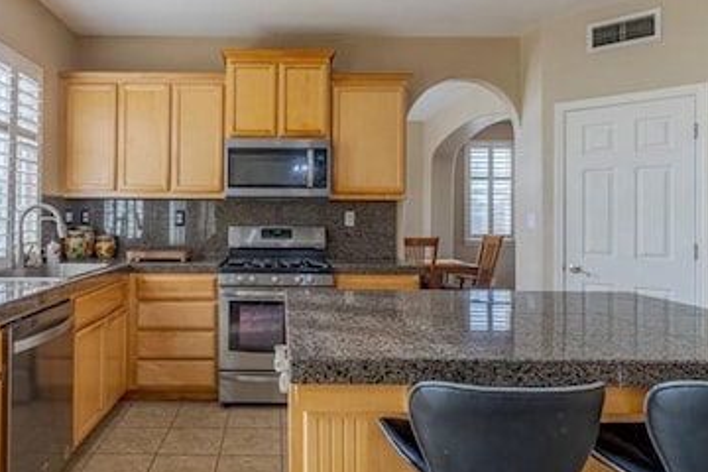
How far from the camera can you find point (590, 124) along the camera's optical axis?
13.0ft

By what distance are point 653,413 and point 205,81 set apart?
3414 mm

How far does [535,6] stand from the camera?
3.82m

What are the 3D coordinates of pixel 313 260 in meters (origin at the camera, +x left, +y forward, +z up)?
(0.33, 4.09, -0.18)

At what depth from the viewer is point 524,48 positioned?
4.43 m

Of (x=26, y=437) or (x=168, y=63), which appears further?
(x=168, y=63)

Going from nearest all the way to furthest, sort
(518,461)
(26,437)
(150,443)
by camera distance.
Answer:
(518,461) → (26,437) → (150,443)

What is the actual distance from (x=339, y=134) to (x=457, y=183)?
540 cm

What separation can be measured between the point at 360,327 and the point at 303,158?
8.06ft

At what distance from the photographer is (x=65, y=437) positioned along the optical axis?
2.41 metres

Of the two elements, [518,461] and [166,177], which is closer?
[518,461]

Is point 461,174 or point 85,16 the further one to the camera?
point 461,174

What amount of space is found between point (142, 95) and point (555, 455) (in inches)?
139

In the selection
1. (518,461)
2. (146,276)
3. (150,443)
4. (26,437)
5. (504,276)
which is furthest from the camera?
(504,276)

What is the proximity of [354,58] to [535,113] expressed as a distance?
1399mm

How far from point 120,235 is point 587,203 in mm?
3350

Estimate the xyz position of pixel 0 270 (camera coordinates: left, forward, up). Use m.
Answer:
(2.01, 2.86, -0.20)

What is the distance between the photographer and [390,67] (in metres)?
4.34

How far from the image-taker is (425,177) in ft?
28.5

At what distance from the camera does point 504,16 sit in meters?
3.99

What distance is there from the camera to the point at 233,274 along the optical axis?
11.7 feet

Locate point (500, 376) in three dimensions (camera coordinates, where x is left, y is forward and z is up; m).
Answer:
(-0.31, 1.29, -0.31)

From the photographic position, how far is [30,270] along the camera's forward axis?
3.06m
